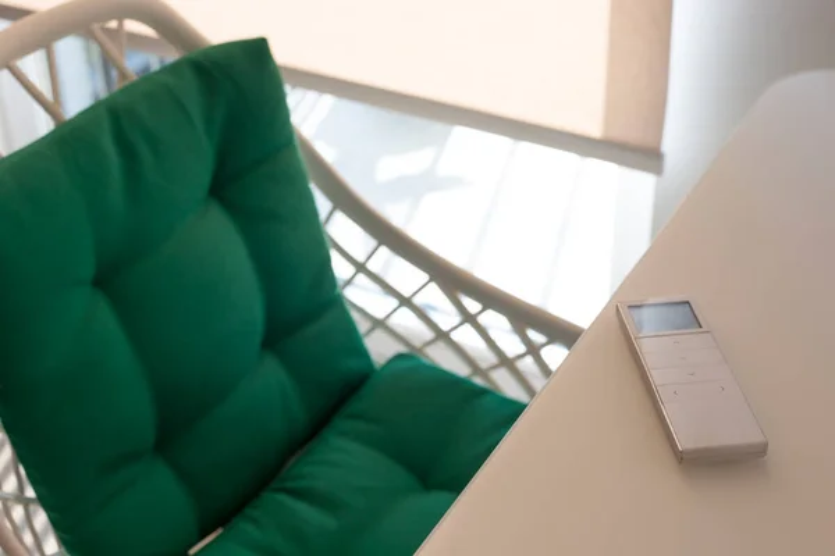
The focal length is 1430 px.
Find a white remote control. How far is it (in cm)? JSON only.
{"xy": [690, 382], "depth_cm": 86.4}
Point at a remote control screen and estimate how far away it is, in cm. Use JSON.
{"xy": [664, 317], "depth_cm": 91.0}
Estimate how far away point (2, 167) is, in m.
0.98
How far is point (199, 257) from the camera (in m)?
1.12
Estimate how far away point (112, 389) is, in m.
1.05
